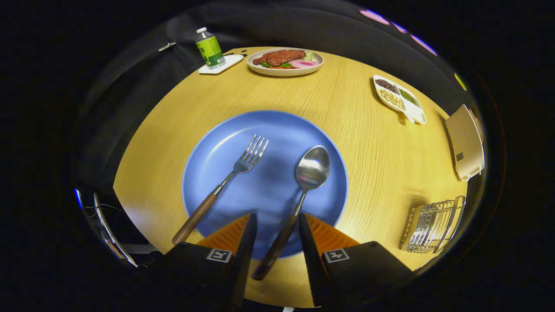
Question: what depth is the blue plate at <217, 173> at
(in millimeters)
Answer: 175 mm

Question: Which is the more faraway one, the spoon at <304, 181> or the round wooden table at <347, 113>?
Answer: The round wooden table

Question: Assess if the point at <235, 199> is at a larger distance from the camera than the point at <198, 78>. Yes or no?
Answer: No

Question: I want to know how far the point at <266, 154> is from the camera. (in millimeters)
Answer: 184 mm

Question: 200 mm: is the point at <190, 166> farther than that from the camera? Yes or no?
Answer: No

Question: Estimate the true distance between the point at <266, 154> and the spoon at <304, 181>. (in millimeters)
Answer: 63 mm

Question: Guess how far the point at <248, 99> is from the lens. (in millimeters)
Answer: 241 mm

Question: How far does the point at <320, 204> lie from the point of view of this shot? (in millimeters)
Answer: 153 mm

